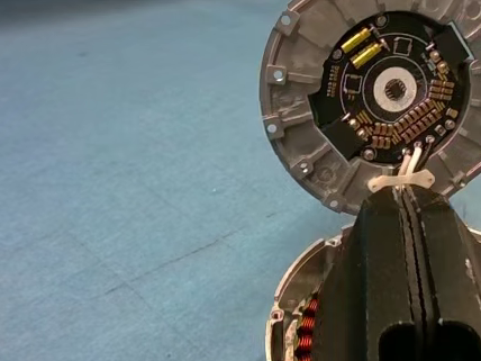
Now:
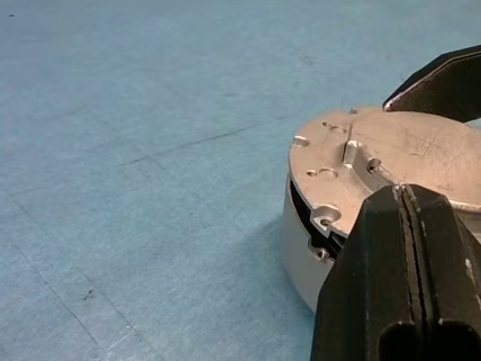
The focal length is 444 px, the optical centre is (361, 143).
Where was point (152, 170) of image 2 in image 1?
[128, 301]
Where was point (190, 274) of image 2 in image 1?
out of view
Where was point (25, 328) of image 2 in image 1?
out of view
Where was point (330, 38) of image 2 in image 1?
hidden
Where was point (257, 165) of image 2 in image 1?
[244, 281]
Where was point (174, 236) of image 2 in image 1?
out of view
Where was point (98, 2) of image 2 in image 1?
[84, 97]
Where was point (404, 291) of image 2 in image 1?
on the gripper
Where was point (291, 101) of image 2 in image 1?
[282, 193]
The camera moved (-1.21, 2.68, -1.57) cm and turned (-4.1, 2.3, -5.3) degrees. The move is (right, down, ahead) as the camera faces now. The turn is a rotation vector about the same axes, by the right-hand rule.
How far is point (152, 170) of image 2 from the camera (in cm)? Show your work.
Same point in image 1: (128, 301)
Lens distortion: small
With the camera's turn undone = (128, 301) rotated by (4.1, -2.3, 5.3) degrees = (98, 246)
Shift in y = 246 − 170 = 76 px
Pixels from centre = 246 − 143 = 103 px
Depth = (focal length × move down − pixels from centre × move ahead) ÷ shift = (444 × 2.68 − 103 × (-1.57)) ÷ 76 = (1189.92 − (-161.71)) ÷ 76 = 1351.63 ÷ 76 = 17.8 cm
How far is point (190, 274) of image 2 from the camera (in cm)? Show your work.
Same point in image 1: out of view, so can't triangulate
Estimated depth ≈ 13.9 cm
